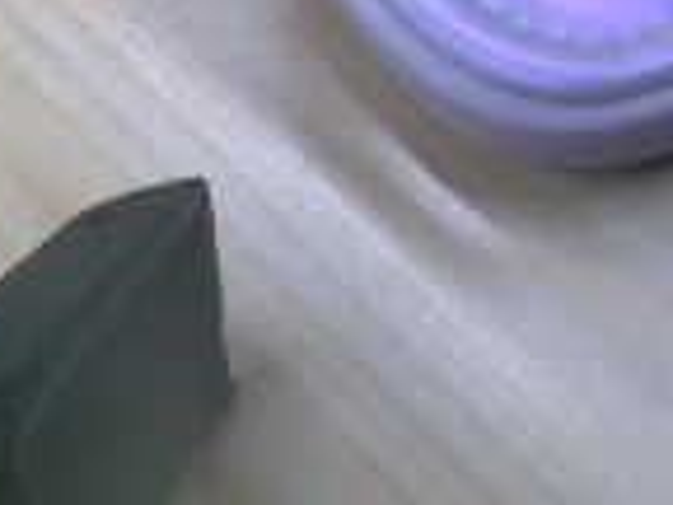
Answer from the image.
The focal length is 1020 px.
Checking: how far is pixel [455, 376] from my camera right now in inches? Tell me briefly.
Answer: About 4.1 inches.
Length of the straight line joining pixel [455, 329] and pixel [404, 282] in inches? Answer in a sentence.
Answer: That's roughly 0.3 inches.
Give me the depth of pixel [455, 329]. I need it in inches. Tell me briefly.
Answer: About 4.1 inches from the camera.
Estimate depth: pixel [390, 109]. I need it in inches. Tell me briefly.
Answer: Looks like 4.6 inches.
